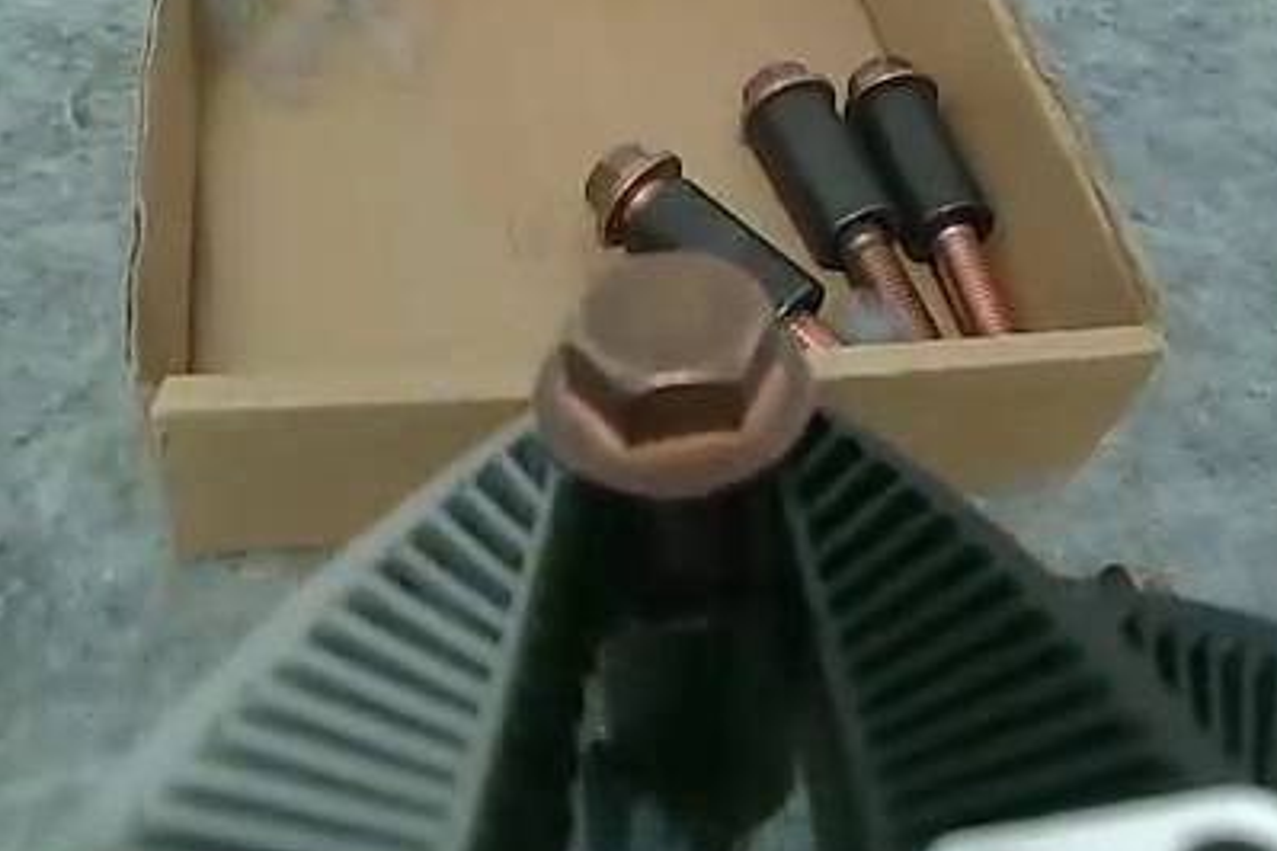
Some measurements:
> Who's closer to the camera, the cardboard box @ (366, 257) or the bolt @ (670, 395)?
the bolt
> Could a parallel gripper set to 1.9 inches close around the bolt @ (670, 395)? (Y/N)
Y
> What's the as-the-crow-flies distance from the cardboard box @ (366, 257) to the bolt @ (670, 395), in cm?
18.6 centimeters
